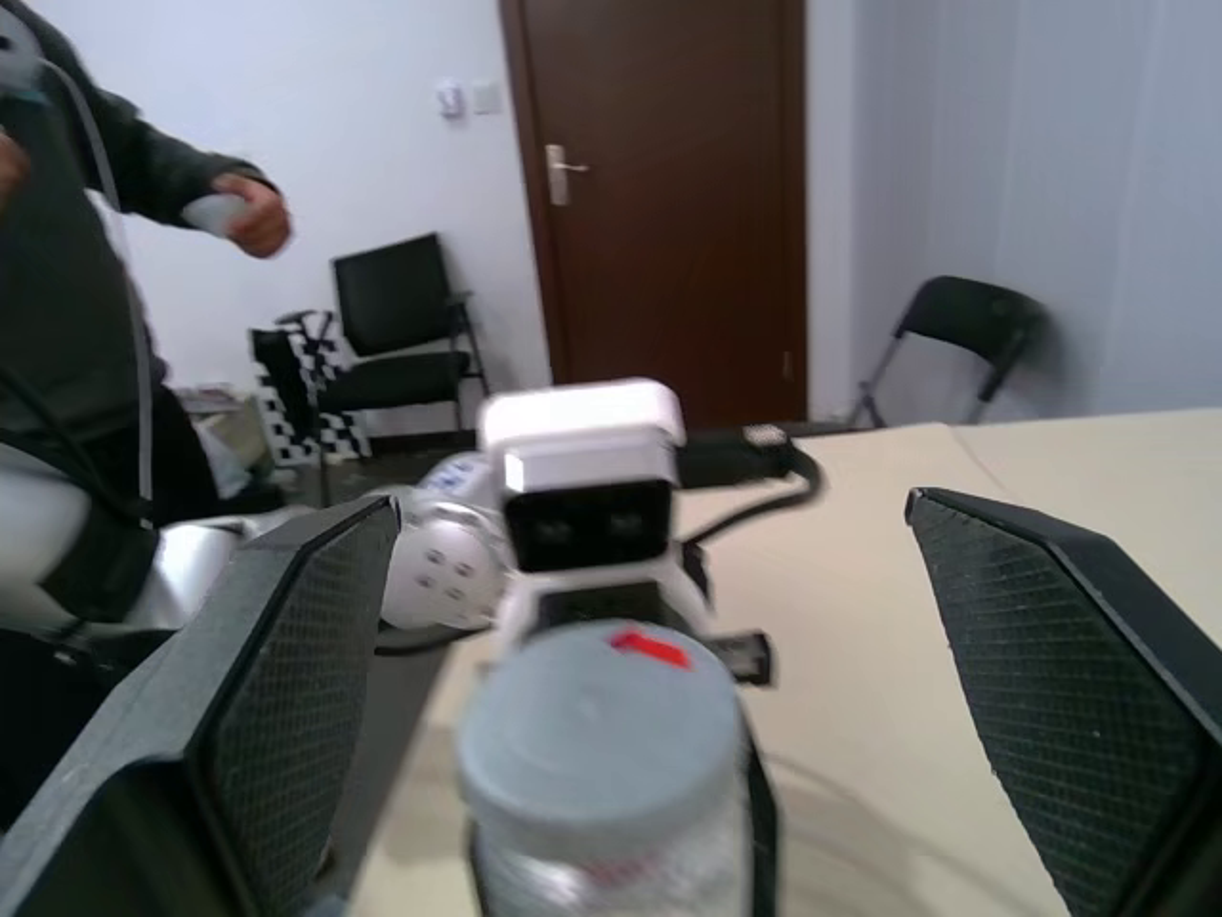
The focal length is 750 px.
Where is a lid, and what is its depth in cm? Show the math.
Pixel: (600, 740)
Endpoints: (459, 741), (739, 741)
Apparent size = 739 - 459 = 280 px
Actual size ~ 4.7 cm
Distance = focal length * actual size / apparent size = 750 * 4.7 / 280 = 12.6 cm
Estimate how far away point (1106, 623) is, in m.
0.066
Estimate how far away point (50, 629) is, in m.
0.294
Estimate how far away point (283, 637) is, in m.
0.068
